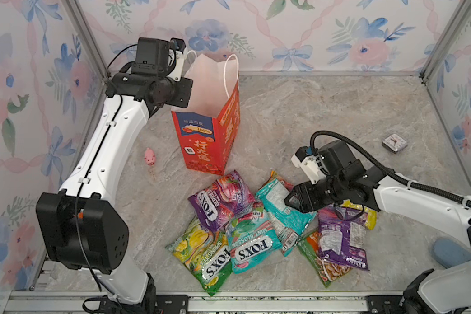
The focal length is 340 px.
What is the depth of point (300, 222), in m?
0.846
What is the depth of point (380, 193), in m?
0.610
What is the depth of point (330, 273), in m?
0.802
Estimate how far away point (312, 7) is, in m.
1.070
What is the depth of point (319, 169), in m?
0.800
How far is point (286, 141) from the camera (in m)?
1.053
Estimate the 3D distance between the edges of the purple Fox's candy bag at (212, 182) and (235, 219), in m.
0.114
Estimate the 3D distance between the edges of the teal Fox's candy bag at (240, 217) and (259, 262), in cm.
11.2
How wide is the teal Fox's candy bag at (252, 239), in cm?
12.8
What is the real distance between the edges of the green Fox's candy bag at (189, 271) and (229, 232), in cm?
13.0
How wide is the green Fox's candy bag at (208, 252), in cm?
15.5
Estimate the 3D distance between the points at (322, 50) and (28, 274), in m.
1.090
